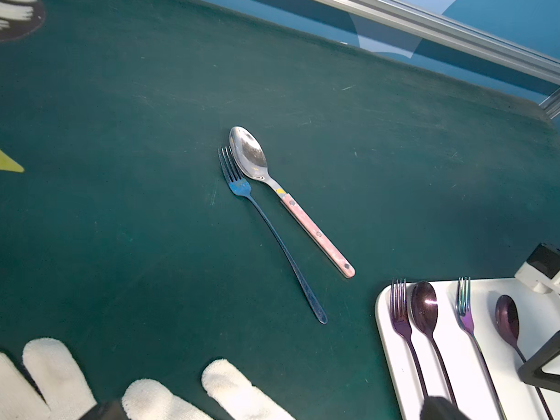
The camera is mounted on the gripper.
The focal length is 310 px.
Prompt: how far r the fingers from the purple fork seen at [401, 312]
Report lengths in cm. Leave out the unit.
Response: 27.8

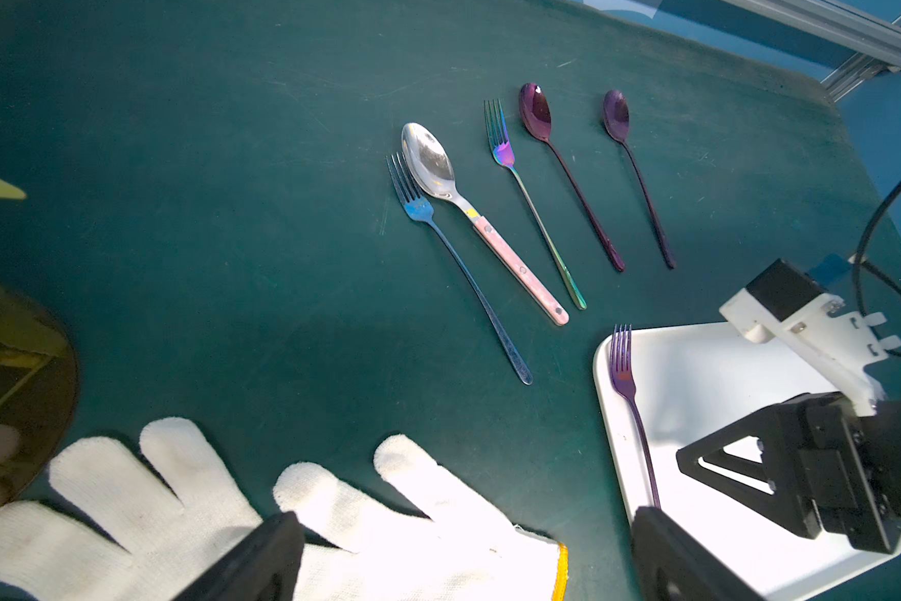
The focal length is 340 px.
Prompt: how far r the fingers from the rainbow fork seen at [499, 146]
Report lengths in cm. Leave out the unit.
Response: 32.0

